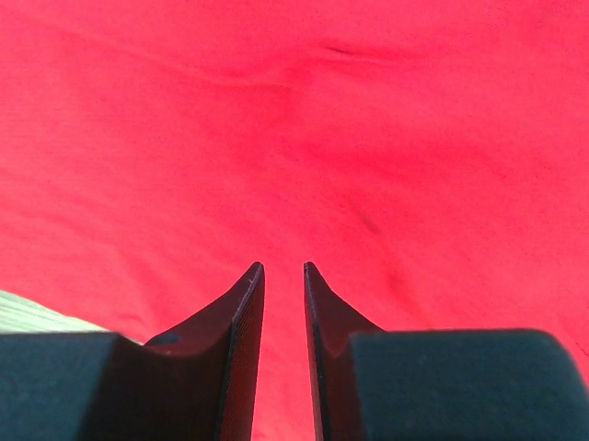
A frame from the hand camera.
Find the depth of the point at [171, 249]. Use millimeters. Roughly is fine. 233
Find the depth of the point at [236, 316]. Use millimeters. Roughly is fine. 93
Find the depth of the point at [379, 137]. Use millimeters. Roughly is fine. 170
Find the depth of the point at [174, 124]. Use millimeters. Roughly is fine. 188
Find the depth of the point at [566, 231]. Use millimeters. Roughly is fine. 175
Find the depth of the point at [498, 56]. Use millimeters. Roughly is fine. 144
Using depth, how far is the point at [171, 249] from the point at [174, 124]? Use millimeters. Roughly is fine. 84
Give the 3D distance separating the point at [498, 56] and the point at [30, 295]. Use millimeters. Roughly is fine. 353
